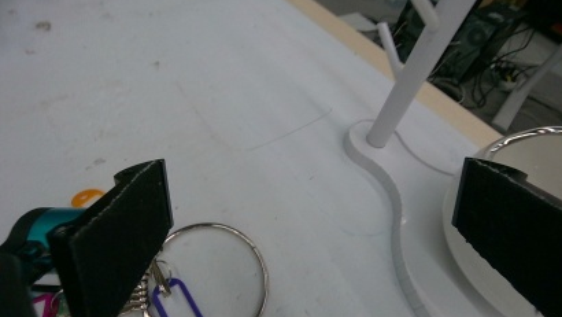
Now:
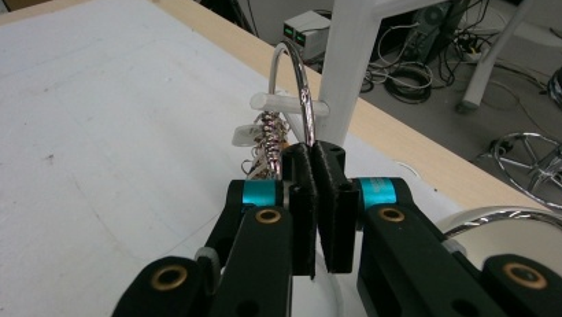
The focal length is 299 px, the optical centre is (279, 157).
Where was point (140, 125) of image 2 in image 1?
[230, 55]
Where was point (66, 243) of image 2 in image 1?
[173, 125]
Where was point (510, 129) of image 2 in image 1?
hidden
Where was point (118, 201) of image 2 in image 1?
[213, 105]
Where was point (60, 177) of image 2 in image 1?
[166, 79]
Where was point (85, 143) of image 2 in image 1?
[185, 59]
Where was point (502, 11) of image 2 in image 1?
[542, 47]
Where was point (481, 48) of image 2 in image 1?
[517, 78]
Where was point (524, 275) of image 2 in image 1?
on the gripper
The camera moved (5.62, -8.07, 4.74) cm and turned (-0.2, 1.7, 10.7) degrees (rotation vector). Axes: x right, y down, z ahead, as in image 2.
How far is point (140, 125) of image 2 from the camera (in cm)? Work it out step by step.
In image 1: (230, 55)
Lens distortion: small
With the camera's turn undone = (230, 55) rotated by (0.2, -1.7, -10.7) degrees = (202, 65)
Disparity in x = 202 − 140 = 62 px
Pixels from centre = 202 − 279 = -77 px
Depth = (focal length × move right − pixels from centre × move ahead) ÷ disparity = (299 × 5.62 − (-77) × 4.74) ÷ 62 = (1680.38 − (-364.98)) ÷ 62 = 2045.36 ÷ 62 = 33.0 cm
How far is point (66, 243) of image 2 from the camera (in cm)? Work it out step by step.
In image 1: (173, 125)
Lens distortion: small
With the camera's turn undone = (173, 125) rotated by (0.2, -1.7, -10.7) degrees = (159, 145)
Disparity in y = 145 − 243 = -98 px
Pixels from centre = 145 − 157 = -12 px
Depth = (focal length × move down − pixels from centre × move ahead) ÷ disparity = (299 × (-8.07) − (-12) × 4.74) ÷ (-98) = (-2412.93 − (-56.88)) ÷ (-98) = -2356.05 ÷ (-98) = 24.0 cm
